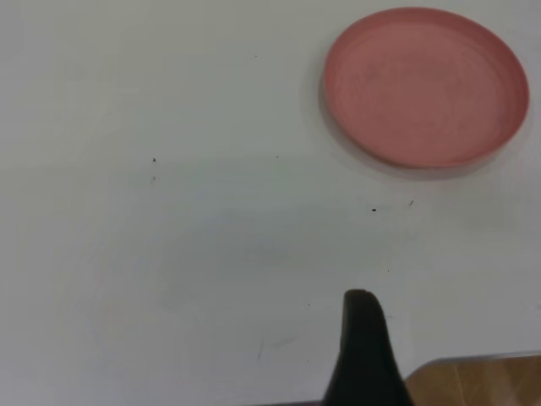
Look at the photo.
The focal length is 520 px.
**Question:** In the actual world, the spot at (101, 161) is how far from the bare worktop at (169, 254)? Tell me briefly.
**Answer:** Around 4.7 inches.

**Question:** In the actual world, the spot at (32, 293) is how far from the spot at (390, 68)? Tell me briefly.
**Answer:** Around 15.8 inches.

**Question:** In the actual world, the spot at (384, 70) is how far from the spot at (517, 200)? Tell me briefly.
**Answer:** Around 7.3 inches.

